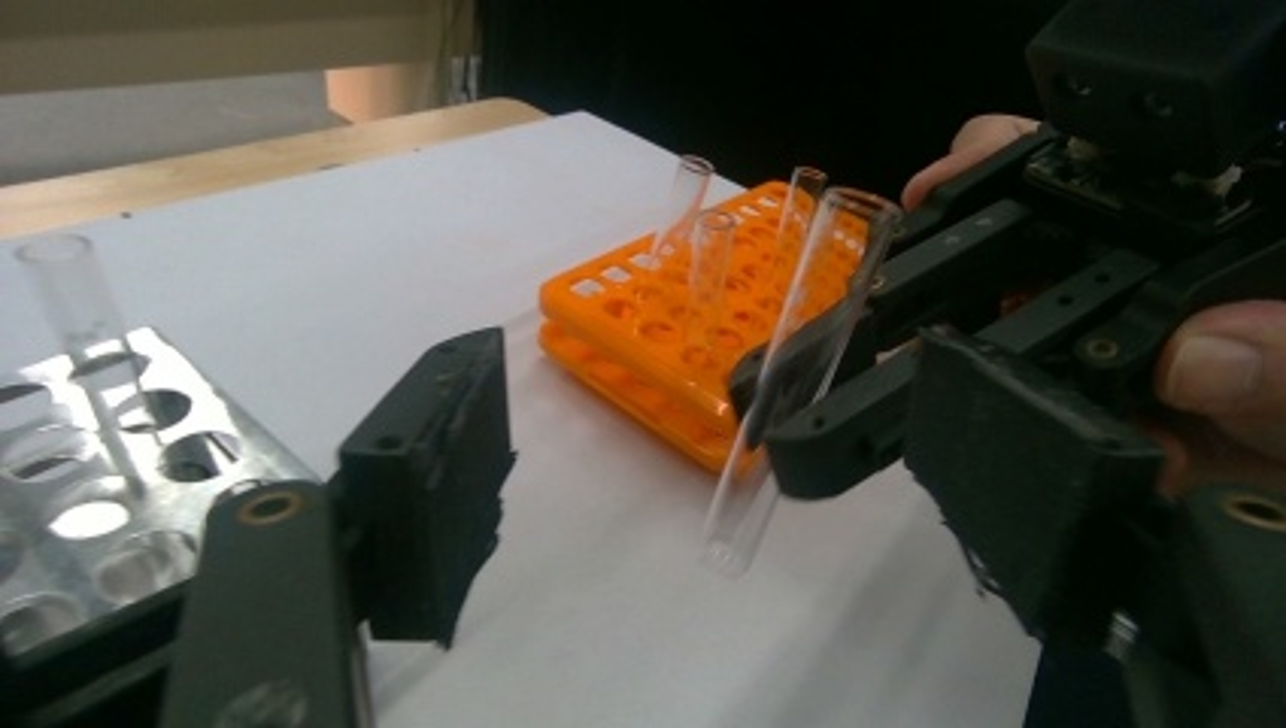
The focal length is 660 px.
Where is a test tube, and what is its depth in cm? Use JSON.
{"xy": [853, 219], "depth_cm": 12.9}
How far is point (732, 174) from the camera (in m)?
1.27
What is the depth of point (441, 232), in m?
0.42
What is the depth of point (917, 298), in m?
0.17
